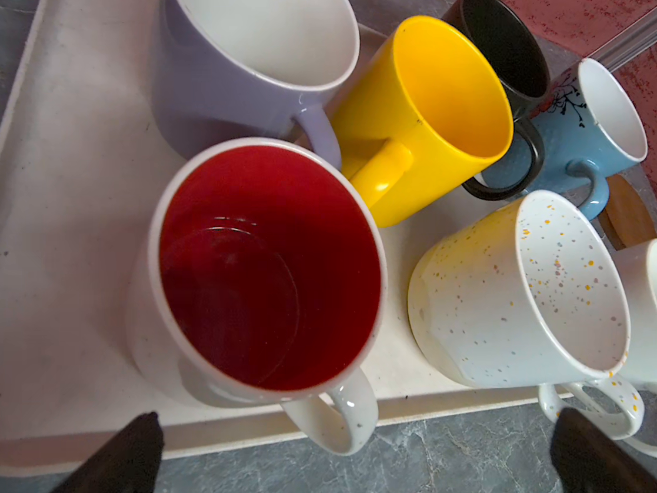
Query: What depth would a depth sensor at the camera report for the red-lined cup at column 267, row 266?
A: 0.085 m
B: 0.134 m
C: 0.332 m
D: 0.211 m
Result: D
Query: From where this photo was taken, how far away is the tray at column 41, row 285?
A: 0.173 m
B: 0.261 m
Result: A
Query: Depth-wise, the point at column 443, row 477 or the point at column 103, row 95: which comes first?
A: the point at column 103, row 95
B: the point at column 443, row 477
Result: A
